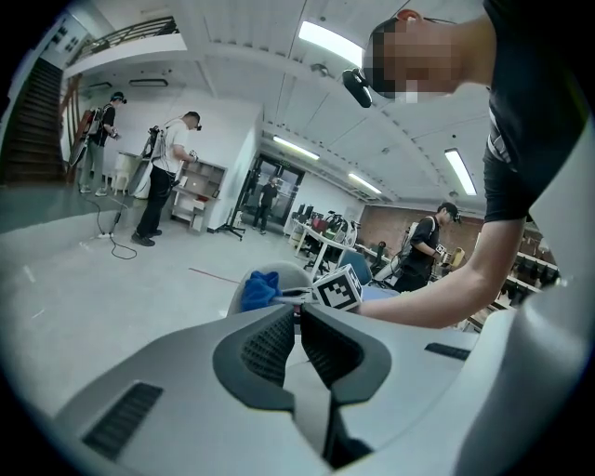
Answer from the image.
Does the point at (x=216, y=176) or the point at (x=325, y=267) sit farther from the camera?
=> point at (x=325, y=267)
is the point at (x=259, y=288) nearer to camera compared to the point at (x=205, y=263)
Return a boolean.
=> True
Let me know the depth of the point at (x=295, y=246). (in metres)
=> 4.28
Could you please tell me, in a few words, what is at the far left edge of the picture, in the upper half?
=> A dark staircase
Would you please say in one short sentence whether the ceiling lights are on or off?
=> The ceiling lights are on.
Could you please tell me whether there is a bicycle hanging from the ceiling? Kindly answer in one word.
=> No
